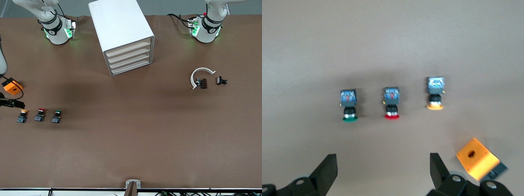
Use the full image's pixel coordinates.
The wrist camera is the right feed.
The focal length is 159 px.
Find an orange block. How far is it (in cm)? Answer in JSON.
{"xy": [478, 158], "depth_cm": 37.3}
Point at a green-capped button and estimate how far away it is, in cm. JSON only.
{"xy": [348, 107], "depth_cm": 39.1}
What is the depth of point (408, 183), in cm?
46.5
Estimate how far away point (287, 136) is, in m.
0.43
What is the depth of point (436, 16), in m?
0.36
